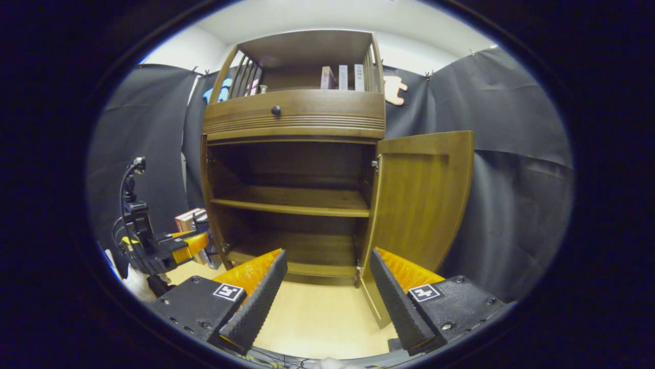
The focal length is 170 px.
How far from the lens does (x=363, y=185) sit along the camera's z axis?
631 millimetres

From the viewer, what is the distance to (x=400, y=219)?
0.283 m

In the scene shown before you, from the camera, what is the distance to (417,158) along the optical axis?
226 millimetres

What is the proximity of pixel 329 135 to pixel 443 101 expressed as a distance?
3.242 feet

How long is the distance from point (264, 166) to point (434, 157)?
0.750 meters

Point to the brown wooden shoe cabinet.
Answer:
[294,115]

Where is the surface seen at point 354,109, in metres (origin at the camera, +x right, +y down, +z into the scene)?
(0.068, -0.229, 0.371)

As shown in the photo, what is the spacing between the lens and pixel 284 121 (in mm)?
380

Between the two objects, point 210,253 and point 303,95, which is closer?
point 303,95

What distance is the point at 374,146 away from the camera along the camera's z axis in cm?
42.8

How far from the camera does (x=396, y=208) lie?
30.1 centimetres

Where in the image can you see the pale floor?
[317, 318]

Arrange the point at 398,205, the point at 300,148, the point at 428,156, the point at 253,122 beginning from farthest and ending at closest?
the point at 300,148
the point at 253,122
the point at 398,205
the point at 428,156

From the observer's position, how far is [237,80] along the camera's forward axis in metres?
0.477

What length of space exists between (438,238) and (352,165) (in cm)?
63.6

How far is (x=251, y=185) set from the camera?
72.9 centimetres

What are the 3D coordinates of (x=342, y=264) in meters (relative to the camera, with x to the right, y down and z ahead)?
(0.054, 0.337, 0.577)

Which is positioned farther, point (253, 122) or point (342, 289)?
point (342, 289)

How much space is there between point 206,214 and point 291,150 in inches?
19.67
